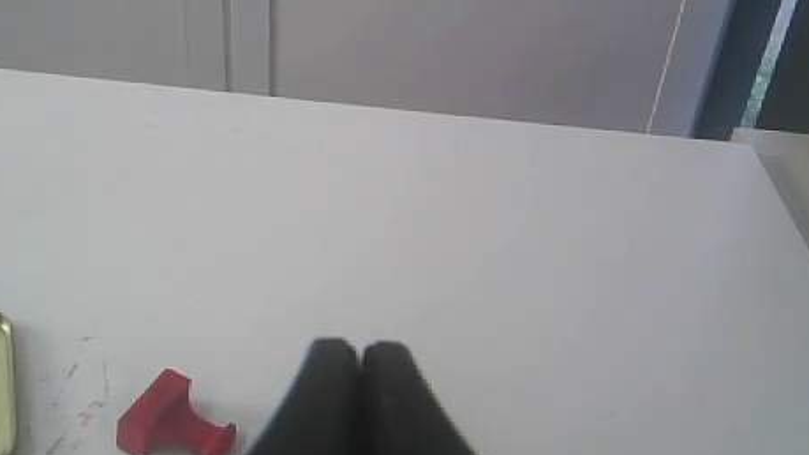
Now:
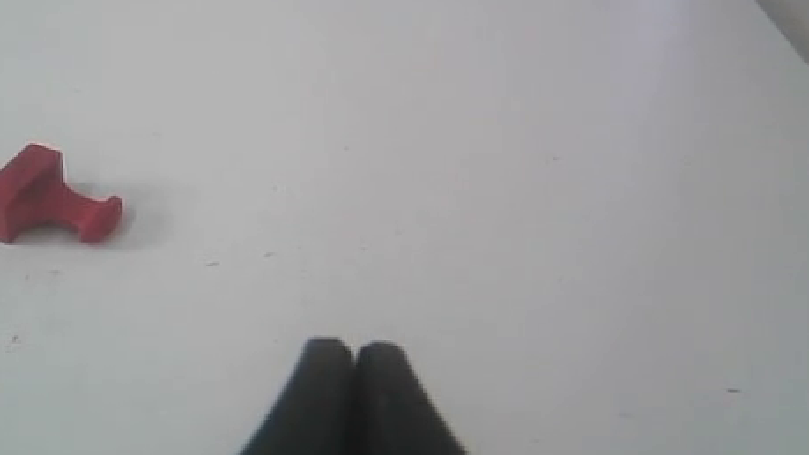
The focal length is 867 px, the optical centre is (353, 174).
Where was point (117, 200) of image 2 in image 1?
[233, 427]
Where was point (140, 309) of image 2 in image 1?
out of view
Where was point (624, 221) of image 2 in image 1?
out of view
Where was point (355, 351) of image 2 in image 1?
on the gripper
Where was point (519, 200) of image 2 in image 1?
out of view
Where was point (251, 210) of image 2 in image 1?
hidden
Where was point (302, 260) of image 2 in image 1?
out of view
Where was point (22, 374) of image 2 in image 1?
out of view
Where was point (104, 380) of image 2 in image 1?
out of view
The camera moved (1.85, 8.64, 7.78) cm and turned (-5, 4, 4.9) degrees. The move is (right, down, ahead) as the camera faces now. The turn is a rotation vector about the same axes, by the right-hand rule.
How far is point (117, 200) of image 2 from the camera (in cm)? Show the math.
In image 1: (233, 427)
Lens distortion: small
Without the rotation = (233, 427) rotated by (5, -4, -4.9) degrees = (193, 361)
Shift in y = 361 - 200 = 161 px
Pixels from centre = 361 - 174 = 187 px
Depth = (focal length * move down - pixels from centre * move ahead) / shift = (867 * 8.64 - 187 * 7.78) / 161 = (7490.88 - 1454.86) / 161 = 6036.02 / 161 = 37.5 cm
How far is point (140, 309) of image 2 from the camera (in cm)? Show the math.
In image 1: out of view, so can't triangulate
Estimated depth ≈ 33.7 cm
